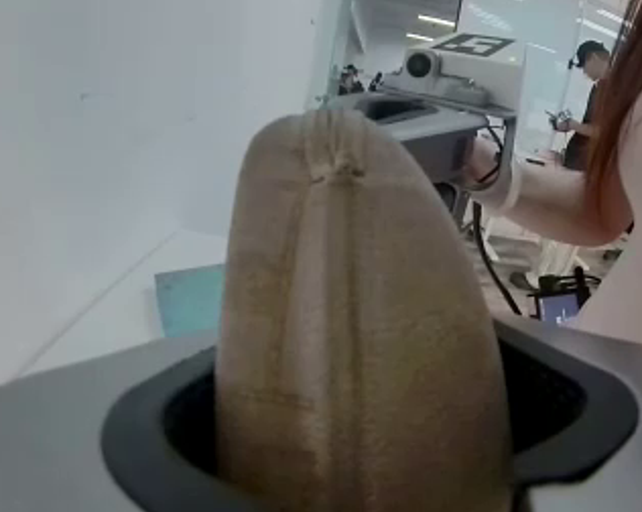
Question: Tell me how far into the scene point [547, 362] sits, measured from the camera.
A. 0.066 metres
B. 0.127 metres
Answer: A

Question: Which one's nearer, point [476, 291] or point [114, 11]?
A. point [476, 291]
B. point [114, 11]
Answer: A

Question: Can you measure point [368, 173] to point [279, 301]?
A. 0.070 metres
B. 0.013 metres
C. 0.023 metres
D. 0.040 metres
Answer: D

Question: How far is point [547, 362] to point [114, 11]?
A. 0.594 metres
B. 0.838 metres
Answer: A

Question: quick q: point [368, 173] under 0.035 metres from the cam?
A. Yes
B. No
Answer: B

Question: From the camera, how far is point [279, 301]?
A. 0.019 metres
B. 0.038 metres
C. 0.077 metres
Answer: C

